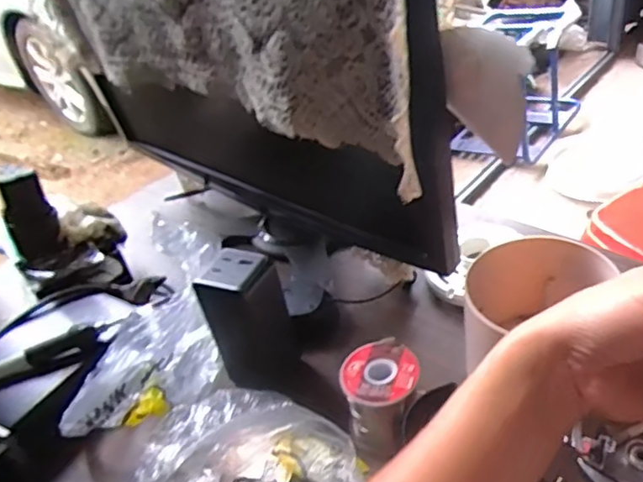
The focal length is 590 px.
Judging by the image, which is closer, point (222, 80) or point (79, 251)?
point (222, 80)

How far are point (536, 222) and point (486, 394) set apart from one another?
5.095 feet

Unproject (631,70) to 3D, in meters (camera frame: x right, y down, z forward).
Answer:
(1.315, -0.728, 2.360)

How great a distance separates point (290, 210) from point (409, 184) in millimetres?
308

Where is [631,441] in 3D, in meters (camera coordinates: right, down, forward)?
(0.239, 0.155, 0.423)

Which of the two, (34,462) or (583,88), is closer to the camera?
(34,462)

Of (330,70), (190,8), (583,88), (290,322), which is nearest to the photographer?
(330,70)

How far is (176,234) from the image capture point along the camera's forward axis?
1.692 ft

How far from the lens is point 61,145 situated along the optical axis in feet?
7.257

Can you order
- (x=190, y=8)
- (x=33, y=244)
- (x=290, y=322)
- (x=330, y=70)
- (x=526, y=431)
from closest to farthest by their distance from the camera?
(x=526, y=431), (x=330, y=70), (x=190, y=8), (x=290, y=322), (x=33, y=244)

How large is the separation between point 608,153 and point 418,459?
6.175 ft

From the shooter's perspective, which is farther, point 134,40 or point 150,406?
point 134,40

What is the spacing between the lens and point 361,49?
411 mm

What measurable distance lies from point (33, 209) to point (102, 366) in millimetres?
195

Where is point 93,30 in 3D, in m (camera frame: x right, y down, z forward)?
(-0.206, -0.194, 0.587)

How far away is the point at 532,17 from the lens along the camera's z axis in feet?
6.814

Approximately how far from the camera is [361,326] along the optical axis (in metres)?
0.615

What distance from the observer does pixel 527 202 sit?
5.886 ft

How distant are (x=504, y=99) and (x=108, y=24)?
358mm

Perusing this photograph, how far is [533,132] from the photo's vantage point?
2.085m

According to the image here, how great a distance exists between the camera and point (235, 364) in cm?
55.2

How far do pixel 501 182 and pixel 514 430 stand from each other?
167.2 centimetres

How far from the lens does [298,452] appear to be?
459 millimetres
